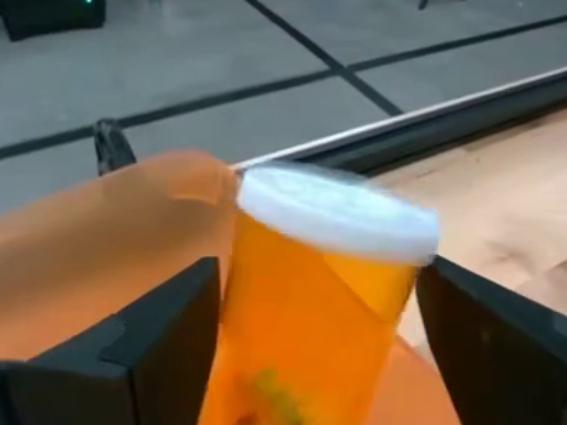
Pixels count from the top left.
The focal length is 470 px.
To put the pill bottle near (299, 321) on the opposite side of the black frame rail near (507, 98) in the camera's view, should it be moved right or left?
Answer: right
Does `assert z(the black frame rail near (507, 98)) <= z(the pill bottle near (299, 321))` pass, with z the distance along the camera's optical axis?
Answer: no
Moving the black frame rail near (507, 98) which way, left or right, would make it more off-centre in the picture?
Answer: right
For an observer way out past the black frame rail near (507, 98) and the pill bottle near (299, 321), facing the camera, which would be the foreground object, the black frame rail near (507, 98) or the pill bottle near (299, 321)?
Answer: the black frame rail
